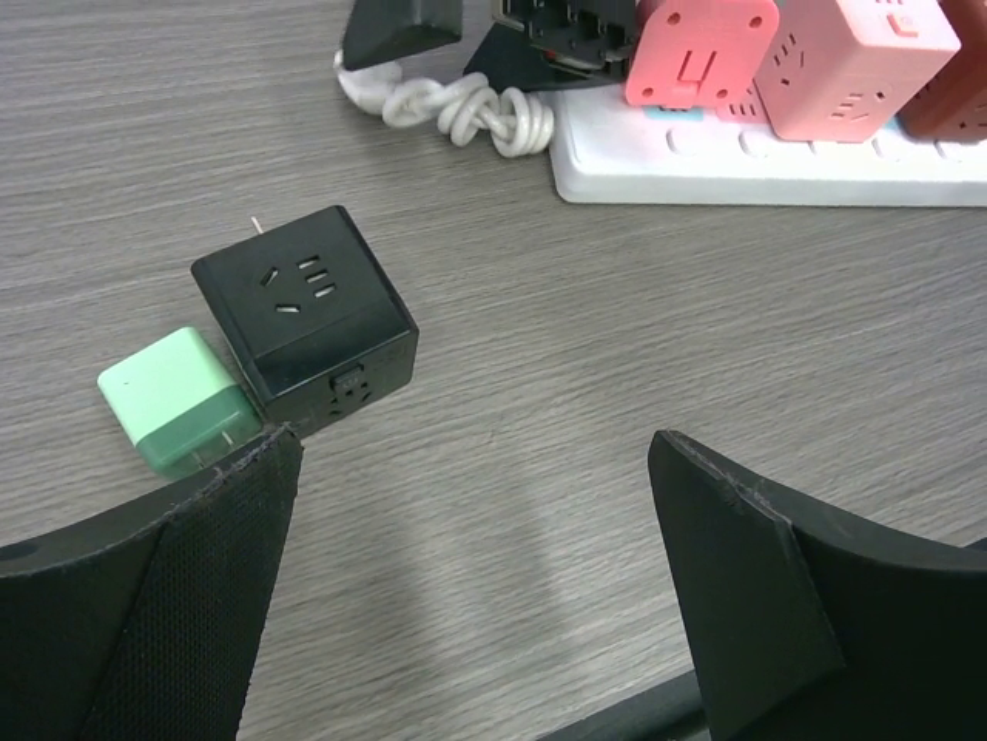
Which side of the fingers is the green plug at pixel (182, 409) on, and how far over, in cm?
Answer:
10.9 cm left or so.
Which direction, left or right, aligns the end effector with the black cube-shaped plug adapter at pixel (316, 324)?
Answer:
My answer: left.
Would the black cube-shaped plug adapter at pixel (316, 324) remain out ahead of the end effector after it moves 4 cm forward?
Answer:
Yes
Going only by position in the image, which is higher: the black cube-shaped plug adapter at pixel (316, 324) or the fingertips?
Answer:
In the image, the black cube-shaped plug adapter at pixel (316, 324) appears higher than the fingertips.
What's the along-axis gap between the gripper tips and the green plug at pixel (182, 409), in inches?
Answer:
Looks like 1.9 in.
